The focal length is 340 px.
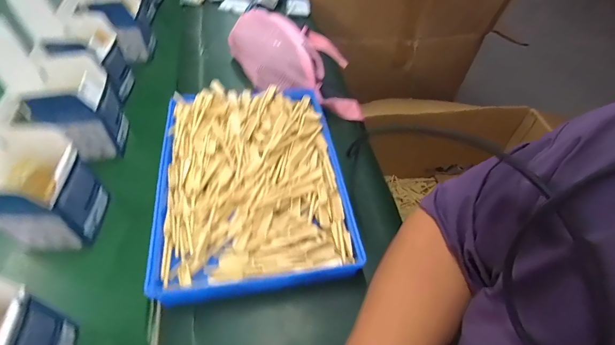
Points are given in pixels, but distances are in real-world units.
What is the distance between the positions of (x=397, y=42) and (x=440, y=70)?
0.275 meters

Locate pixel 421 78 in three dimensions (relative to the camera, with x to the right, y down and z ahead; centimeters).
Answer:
(44.9, -37.1, 135.1)

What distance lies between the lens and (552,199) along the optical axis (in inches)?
8.06

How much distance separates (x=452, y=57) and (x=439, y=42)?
136 millimetres

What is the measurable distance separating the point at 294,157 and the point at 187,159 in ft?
0.486

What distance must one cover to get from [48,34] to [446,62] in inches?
46.16

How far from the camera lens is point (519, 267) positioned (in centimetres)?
22.9

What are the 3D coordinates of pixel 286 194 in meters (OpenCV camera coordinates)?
(-0.027, 0.028, 0.444)

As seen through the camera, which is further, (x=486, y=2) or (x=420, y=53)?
(x=420, y=53)

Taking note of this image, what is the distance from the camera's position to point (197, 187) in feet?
1.438

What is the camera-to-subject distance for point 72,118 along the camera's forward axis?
0.453 m

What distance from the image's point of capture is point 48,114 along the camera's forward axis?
1.442 ft

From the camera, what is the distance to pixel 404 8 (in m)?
0.992

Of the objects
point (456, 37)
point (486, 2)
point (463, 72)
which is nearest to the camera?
point (486, 2)

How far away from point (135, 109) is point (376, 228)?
523 millimetres

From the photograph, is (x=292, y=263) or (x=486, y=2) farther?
(x=486, y=2)

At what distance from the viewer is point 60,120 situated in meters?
0.448

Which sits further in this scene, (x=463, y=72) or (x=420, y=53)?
(x=463, y=72)

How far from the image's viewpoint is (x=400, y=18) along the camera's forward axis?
1030 mm

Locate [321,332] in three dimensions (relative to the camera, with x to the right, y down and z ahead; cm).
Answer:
(1.5, 17.3, 36.9)

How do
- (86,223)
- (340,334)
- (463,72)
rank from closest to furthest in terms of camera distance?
(340,334)
(86,223)
(463,72)

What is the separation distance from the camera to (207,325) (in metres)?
0.367

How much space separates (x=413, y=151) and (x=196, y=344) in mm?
857
